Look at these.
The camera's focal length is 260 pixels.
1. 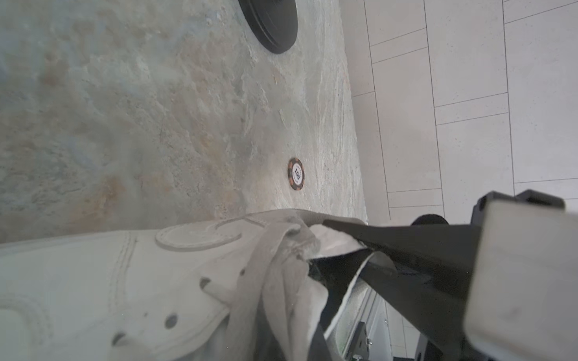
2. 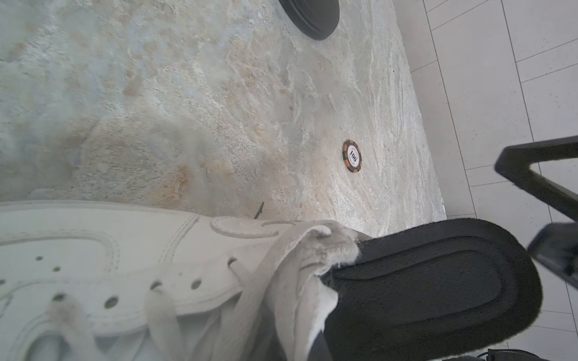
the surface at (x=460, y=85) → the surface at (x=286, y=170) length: 500 mm.
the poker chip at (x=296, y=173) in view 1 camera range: 337 mm.
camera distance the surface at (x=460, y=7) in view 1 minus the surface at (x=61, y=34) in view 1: 378 mm.
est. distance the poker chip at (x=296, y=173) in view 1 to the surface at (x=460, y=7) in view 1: 495 mm.
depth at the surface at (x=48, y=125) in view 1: 129 mm.
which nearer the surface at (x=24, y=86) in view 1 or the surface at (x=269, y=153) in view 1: The surface at (x=24, y=86) in view 1.
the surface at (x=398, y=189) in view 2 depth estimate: 412 mm.
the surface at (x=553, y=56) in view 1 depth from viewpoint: 467 mm.
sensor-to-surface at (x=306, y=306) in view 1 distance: 81 mm.
